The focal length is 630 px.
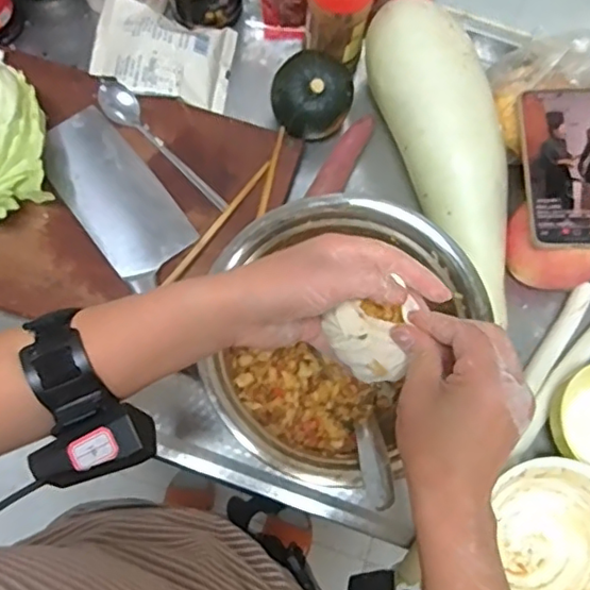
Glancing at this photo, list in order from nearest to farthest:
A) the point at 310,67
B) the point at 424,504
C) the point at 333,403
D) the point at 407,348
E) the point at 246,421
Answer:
1. the point at 424,504
2. the point at 407,348
3. the point at 246,421
4. the point at 333,403
5. the point at 310,67

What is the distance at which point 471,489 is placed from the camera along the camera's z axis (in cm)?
33.5

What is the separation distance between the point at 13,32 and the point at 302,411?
1.805 feet

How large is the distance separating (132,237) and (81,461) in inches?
12.93

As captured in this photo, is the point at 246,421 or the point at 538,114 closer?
the point at 246,421

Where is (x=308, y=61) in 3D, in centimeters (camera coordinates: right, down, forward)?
(1.3, -23.6, 66.0)

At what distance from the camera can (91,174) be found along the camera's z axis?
656 mm

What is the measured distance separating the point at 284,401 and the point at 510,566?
10.51 inches

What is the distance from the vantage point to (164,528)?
0.424 meters

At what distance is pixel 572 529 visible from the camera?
0.585 metres

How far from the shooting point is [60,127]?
0.672 meters

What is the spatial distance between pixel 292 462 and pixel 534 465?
21.8cm

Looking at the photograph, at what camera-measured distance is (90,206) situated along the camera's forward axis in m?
0.645

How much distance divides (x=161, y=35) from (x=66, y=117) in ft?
0.444

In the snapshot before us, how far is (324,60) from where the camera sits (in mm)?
661

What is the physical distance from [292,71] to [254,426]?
36.5 cm

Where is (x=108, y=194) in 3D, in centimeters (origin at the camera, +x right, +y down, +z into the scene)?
(-19.2, -10.3, 65.1)

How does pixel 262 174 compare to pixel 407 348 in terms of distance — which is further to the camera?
pixel 262 174

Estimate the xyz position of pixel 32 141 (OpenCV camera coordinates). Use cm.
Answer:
(-24.3, -14.1, 58.5)

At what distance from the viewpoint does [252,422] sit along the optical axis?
53.9 cm

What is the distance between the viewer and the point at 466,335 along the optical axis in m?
0.352

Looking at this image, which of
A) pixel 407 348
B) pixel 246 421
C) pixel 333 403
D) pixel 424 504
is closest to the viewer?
pixel 424 504

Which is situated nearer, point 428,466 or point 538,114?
point 428,466
